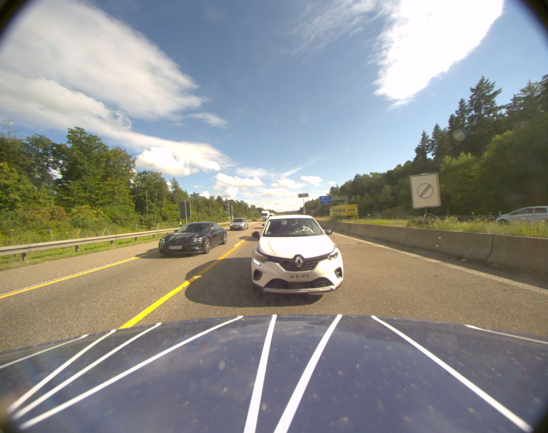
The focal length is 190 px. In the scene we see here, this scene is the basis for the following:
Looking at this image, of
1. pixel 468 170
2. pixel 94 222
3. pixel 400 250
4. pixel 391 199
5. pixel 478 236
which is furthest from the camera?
pixel 391 199

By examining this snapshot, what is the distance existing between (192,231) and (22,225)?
17.8 meters

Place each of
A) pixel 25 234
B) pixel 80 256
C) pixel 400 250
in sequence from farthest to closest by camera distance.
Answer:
1. pixel 25 234
2. pixel 80 256
3. pixel 400 250

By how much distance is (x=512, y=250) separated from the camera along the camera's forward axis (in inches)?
199

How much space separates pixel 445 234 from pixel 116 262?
12.7m

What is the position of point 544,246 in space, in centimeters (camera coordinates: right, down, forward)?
(626, 65, 447)

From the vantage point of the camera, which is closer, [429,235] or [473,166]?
[429,235]

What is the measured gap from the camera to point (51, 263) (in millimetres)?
7932

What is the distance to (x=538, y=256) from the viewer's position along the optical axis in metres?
4.55

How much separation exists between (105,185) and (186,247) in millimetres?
70690

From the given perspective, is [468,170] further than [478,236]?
Yes

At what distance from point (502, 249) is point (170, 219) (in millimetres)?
40528

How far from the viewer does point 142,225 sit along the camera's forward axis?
26.4 m

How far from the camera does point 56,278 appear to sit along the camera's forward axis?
19.4 ft

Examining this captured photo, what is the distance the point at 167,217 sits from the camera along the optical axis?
122ft

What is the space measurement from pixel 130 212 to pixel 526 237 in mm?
32977

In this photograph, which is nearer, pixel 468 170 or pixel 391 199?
pixel 468 170

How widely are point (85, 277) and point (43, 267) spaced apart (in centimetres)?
326

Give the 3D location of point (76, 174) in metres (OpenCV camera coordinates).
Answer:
(-60.73, -13.57, 58.88)

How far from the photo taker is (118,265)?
7428 millimetres

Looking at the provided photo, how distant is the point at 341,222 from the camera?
19336mm

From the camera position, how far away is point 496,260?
5399 millimetres

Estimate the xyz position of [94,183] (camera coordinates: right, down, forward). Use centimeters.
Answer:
(-5048, -970, 5383)
